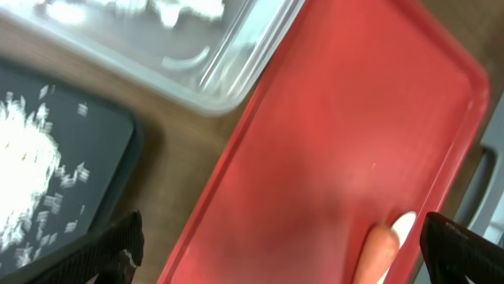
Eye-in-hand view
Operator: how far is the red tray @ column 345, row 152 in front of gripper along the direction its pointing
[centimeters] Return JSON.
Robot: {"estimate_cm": 20.6}
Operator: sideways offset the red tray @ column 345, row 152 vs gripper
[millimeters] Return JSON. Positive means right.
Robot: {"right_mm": 70}
